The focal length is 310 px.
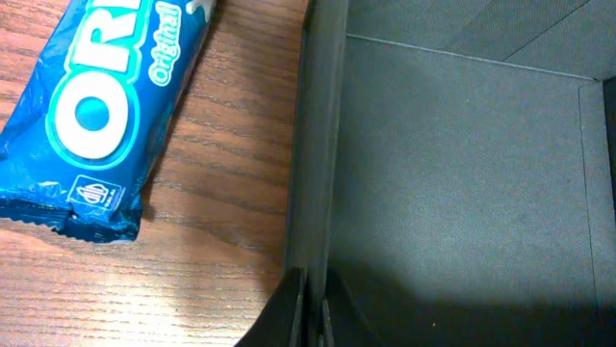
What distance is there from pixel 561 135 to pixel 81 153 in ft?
0.784

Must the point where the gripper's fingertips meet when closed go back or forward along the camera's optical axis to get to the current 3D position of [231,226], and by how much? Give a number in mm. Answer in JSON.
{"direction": "forward", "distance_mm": 52}

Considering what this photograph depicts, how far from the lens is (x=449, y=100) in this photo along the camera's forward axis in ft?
0.574

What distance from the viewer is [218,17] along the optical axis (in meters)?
0.162

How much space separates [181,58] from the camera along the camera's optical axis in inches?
5.02

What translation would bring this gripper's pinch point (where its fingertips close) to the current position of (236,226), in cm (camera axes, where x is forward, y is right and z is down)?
(5.3, -3.4, -0.9)

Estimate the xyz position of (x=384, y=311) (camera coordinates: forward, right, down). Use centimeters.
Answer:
(15.0, 3.6, 6.7)

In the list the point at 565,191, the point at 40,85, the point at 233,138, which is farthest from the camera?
the point at 565,191

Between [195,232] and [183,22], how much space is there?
9.0 cm

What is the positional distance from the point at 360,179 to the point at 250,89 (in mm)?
73

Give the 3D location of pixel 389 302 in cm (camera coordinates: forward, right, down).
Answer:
(15.1, 3.8, 6.2)

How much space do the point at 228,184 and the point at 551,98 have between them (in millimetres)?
193

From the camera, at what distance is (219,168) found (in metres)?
0.150

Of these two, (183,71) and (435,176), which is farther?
(435,176)

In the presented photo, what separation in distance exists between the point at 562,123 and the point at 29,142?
0.256 m

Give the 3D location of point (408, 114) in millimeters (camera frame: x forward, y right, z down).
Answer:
(170, 53, -32)

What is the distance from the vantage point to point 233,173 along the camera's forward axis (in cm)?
15.1

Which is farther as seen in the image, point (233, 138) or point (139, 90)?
point (233, 138)

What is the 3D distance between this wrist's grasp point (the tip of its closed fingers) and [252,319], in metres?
0.064

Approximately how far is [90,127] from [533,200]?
8.42 inches

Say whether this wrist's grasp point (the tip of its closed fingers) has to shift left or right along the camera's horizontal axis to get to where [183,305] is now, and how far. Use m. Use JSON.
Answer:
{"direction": "left", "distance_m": 0.055}

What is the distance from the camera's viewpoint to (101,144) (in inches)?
4.26

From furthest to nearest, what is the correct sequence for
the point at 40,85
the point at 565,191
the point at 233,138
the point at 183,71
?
the point at 565,191, the point at 233,138, the point at 183,71, the point at 40,85

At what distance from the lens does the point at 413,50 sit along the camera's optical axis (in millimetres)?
176

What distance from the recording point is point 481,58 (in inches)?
7.13

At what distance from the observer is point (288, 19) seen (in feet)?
0.563

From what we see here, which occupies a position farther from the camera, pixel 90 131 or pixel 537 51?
pixel 537 51
